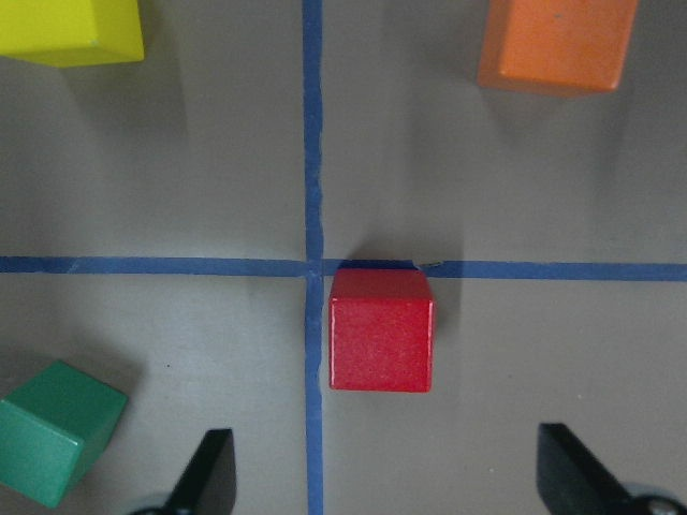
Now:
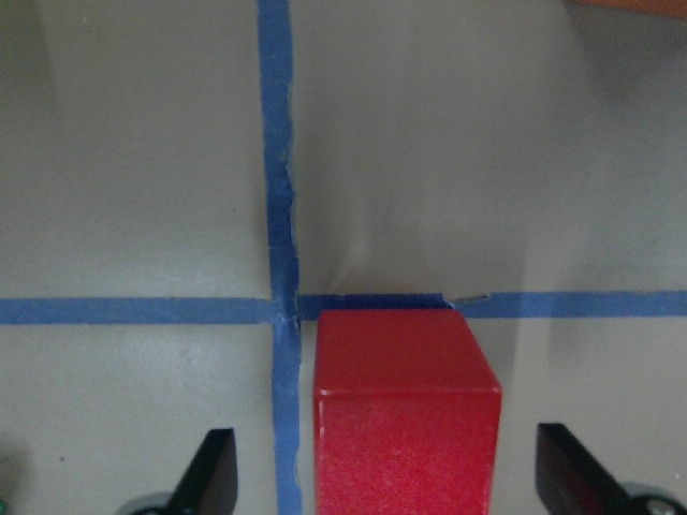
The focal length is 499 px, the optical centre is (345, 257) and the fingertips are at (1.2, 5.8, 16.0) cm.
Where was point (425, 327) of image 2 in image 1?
[399, 276]
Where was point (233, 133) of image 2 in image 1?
[287, 160]
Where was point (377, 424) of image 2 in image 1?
[365, 319]
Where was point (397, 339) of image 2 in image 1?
[381, 281]
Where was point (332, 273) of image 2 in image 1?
[344, 246]
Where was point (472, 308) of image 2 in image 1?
[432, 270]
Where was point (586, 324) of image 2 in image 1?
[505, 283]
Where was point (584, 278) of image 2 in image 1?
[502, 252]
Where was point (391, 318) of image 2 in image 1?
[379, 272]
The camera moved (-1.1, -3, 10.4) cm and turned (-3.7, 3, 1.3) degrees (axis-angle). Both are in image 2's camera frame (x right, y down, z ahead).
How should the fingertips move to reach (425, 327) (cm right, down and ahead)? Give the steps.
In image 1: (399, 276)
Lens distortion: small
Without the rotation = (399, 276) rotated by (3.7, -3, -1.3) degrees = (373, 243)
Disparity in y = 243 − 327 = -84 px
Pixels from centre = 243 − 257 = -14 px
Depth = (focal length × move down − pixels from centre × move ahead) ÷ disparity = (499 × (-3) − (-14) × 10.4) ÷ (-84) = (-1497 − (-145.6)) ÷ (-84) = -1351.4 ÷ (-84) = 16.1 cm
Right of the camera = (x − centre x) × depth ÷ focal length = (425 − 345) × 16.1 ÷ 499 = 2.6 cm
Down from the camera = (y − centre y) × depth ÷ focal length = (327 − 257) × 16.1 ÷ 499 = 2.3 cm
From the fingertips = (right, down, depth) − fingertips = (2.6, 2.3, 16.1) − (1.2, 5.8, 16.0) = (1.4, -3.5, 0.1) cm
Between the fingers? no
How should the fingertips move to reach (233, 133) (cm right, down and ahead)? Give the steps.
In image 1: (287, 160)
Lens distortion: small
Without the rotation = (287, 160) rotated by (3.7, -3, -1.3) degrees = (257, 127)
Disparity in x = 257 − 233 = 24 px
Pixels from centre = 257 − 345 = -88 px
Depth = (focal length × move right − pixels from centre × move ahead) ÷ disparity = (499 × (-1.1) − (-88) × 10.4) ÷ 24 = (-548.9 − (-915.2)) ÷ 24 = 366.3 ÷ 24 = 15.3 cm
Right of the camera = (x − centre x) × depth ÷ focal length = (233 − 345) × 15.3 ÷ 499 = -3.4 cm
Down from the camera = (y − centre y) × depth ÷ focal length = (133 − 257) × 15.3 ÷ 499 = -3.8 cm
From the fingertips = (right, down, depth) − fingertips = (-3.4, -3.8, 15.3) − (1.2, 5.8, 16.0) = (-4.6, -9.6, -0.7) cm
Between the fingers? no
